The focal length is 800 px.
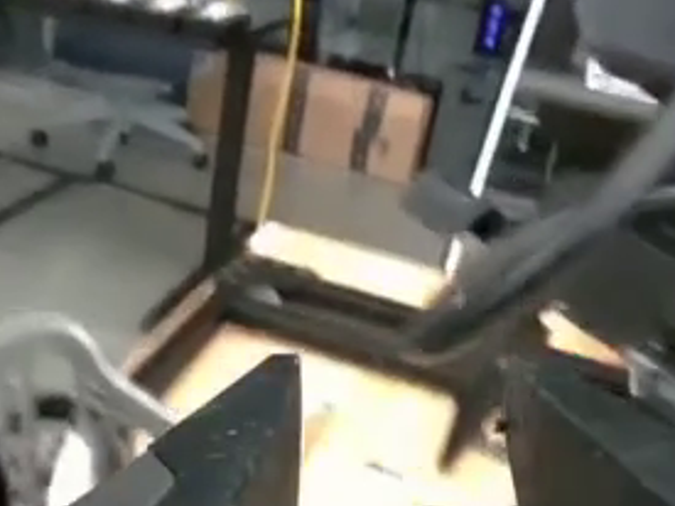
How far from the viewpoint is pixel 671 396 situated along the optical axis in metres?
0.28

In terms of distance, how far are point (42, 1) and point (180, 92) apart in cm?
131.9

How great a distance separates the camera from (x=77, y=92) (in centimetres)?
326.6

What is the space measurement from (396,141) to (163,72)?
98.1 cm

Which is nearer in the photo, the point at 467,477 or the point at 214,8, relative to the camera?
the point at 467,477

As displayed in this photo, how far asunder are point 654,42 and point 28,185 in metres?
2.75

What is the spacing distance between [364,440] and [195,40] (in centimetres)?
144.8

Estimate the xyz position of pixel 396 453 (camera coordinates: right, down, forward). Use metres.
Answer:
(0.034, 0.118, 0.471)

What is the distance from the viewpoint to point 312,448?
0.46m

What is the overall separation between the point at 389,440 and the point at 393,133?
113.40 inches

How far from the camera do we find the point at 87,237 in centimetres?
246.2

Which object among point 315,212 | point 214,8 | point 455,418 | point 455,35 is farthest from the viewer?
point 455,35

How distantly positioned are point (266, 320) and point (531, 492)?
1.555ft

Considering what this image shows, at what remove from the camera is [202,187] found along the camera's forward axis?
114.93 inches

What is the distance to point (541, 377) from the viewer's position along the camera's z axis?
0.10m

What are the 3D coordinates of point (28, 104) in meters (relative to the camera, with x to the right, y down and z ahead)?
(-1.317, -0.632, 3.331)

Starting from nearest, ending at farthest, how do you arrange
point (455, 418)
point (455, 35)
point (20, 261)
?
point (455, 418) < point (20, 261) < point (455, 35)

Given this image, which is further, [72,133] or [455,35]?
[455,35]

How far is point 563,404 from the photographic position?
8.7 centimetres

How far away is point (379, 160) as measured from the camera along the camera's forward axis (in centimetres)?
335.1

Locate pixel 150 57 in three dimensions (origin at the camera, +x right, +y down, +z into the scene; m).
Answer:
(-0.729, -0.761, 3.074)

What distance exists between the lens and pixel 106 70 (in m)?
3.14

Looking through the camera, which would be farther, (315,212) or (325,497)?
(315,212)
